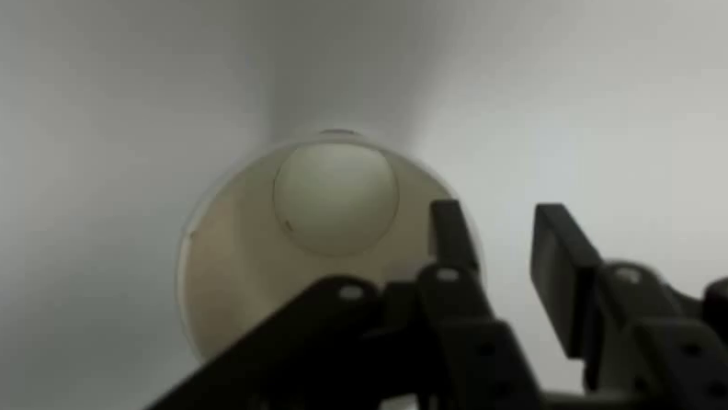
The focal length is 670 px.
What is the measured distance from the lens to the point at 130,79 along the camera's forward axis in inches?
11.34

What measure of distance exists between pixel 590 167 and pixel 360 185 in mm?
108

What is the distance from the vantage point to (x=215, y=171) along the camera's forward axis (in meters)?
0.30

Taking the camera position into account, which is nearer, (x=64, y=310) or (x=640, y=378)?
(x=640, y=378)

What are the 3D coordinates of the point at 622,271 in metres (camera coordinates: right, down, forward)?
(0.049, 0.013, 0.128)

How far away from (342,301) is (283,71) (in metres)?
0.19

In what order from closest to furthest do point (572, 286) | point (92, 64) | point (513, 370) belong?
point (513, 370) → point (572, 286) → point (92, 64)

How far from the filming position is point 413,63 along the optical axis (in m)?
0.29

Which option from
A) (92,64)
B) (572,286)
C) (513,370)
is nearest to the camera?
(513,370)

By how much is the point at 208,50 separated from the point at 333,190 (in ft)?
0.27

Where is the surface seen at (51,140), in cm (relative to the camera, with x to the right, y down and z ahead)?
(-13.5, -2.8, 29.3)

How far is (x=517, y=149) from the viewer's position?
301mm

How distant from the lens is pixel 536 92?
295mm

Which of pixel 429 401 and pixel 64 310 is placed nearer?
pixel 429 401

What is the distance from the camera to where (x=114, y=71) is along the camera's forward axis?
0.29m

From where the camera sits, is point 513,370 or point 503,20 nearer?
point 513,370

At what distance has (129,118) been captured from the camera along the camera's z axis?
292 mm

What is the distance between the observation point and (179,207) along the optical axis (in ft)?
0.99

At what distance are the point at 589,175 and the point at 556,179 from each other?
1.5 centimetres

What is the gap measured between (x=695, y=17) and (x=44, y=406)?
1.129ft

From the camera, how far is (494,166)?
0.992 ft

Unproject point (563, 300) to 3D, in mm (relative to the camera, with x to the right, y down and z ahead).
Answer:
(43, 20, 145)
